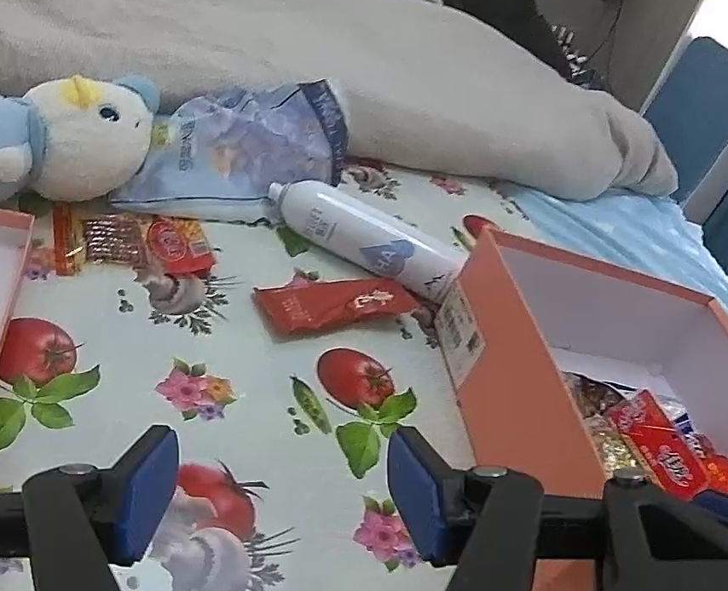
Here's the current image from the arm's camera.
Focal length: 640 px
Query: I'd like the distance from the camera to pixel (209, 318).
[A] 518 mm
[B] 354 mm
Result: [A]
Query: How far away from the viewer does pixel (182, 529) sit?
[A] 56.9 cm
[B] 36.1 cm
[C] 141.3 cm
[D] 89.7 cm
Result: [B]
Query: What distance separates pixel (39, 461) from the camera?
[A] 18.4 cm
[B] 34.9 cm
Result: [B]
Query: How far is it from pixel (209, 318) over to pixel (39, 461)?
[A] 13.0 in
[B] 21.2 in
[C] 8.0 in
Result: [C]
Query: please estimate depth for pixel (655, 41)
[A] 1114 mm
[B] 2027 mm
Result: [B]
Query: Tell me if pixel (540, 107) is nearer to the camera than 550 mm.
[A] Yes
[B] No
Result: [B]
